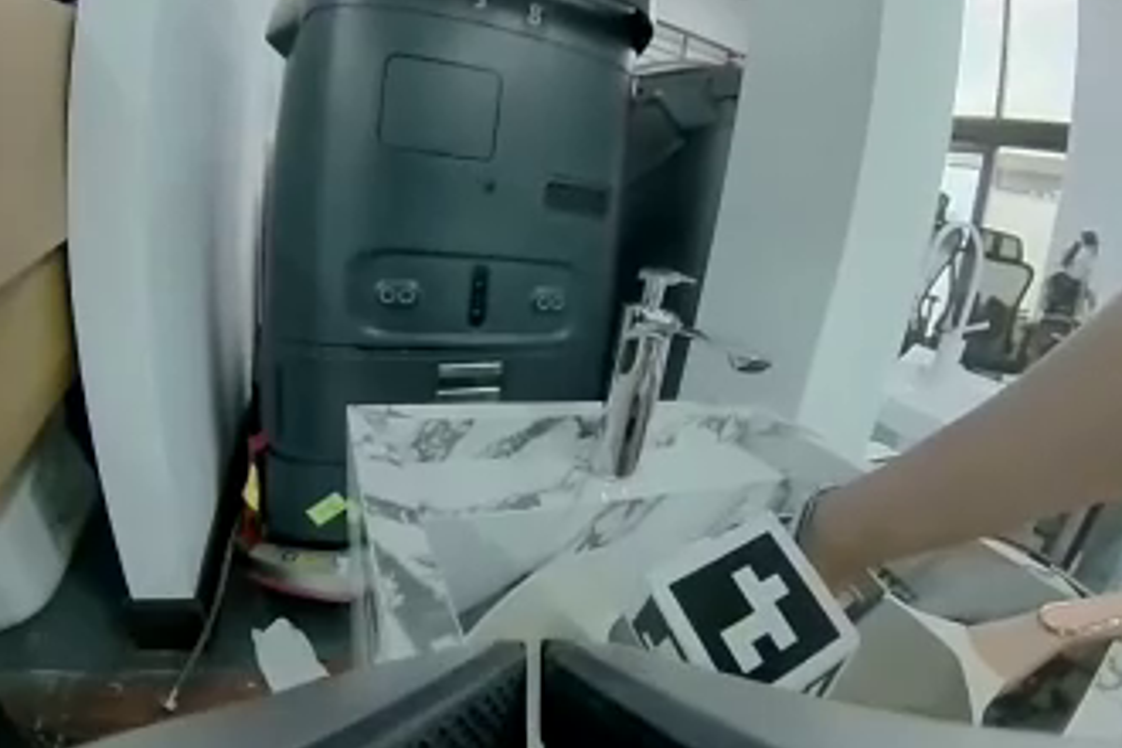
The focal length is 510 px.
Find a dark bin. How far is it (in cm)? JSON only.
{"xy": [450, 212], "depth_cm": 69.9}
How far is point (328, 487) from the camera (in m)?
0.773
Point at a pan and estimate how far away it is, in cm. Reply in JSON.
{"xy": [943, 678], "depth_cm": 25.2}
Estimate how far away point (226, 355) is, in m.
0.972
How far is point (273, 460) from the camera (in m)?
0.772
